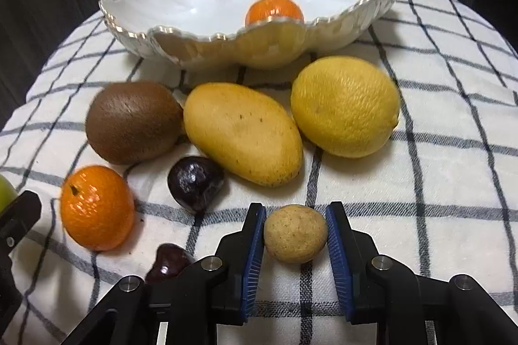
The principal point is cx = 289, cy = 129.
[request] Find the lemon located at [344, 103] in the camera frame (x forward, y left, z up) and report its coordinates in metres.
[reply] (0.130, -0.024, 0.016)
